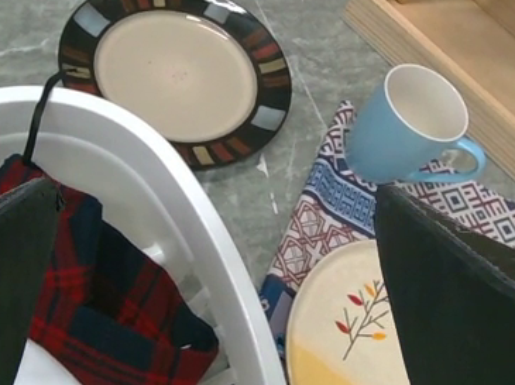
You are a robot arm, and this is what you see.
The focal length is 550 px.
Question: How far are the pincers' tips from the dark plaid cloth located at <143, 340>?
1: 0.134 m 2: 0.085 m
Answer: 1

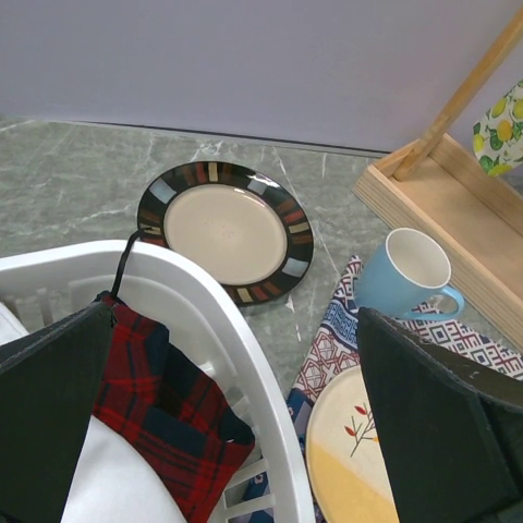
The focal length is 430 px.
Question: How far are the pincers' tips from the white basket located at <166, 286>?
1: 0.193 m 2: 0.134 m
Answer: 1

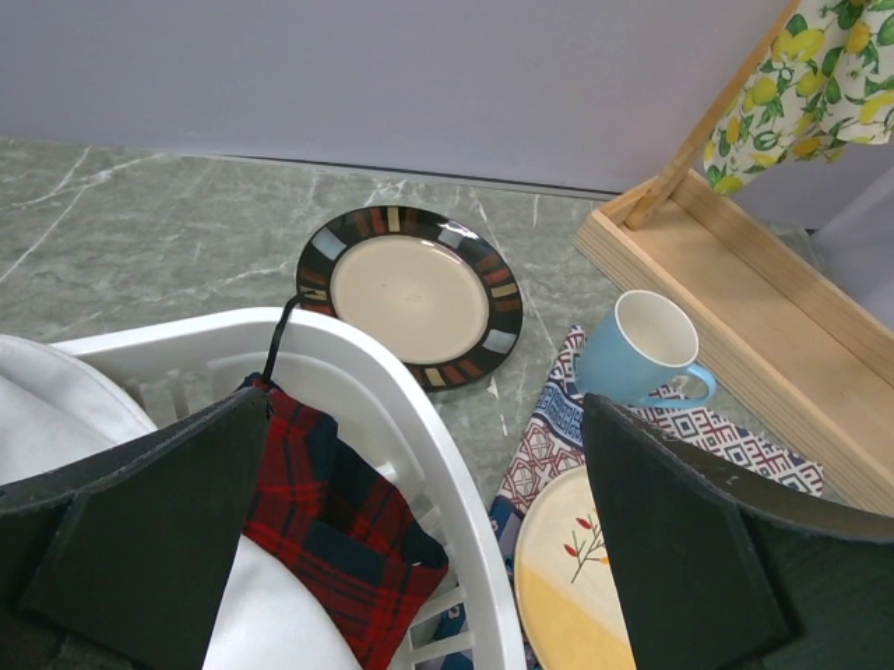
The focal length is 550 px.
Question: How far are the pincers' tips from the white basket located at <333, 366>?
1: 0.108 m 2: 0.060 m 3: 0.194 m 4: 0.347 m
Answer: 3

